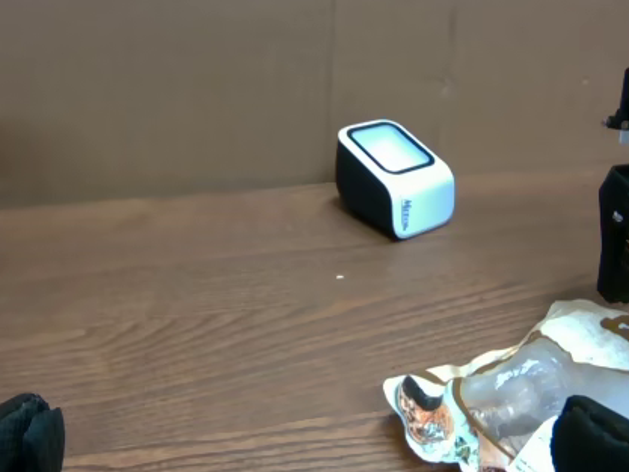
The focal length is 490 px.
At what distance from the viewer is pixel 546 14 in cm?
59.5

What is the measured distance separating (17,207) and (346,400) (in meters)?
0.479

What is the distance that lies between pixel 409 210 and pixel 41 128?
1.371 feet

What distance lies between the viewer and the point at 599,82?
0.648 metres

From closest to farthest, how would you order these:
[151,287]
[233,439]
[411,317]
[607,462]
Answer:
[607,462]
[233,439]
[411,317]
[151,287]

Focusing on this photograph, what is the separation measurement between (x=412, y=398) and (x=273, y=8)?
1.420 feet

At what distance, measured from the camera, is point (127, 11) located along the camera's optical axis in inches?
19.97

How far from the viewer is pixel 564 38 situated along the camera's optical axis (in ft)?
2.010

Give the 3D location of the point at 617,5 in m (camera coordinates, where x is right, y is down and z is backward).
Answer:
(0.362, -0.276, -0.606)

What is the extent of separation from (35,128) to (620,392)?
59.4cm

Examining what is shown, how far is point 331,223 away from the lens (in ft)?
1.775

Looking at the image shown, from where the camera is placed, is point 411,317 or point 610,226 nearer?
point 610,226

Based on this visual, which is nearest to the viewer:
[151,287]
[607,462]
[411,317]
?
[607,462]

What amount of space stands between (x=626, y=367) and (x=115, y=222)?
486 mm

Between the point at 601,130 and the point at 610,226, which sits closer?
the point at 610,226

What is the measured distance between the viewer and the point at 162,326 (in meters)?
0.381

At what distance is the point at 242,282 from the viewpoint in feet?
1.432

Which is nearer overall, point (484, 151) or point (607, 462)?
point (607, 462)

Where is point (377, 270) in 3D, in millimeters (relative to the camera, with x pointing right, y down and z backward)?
(58, 32, -458)

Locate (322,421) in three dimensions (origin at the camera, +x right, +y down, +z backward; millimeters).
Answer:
(4, 116, -303)

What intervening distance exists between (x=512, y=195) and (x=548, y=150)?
0.118m

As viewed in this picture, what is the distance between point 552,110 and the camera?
65.4 cm

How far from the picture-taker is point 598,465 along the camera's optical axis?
0.268 ft
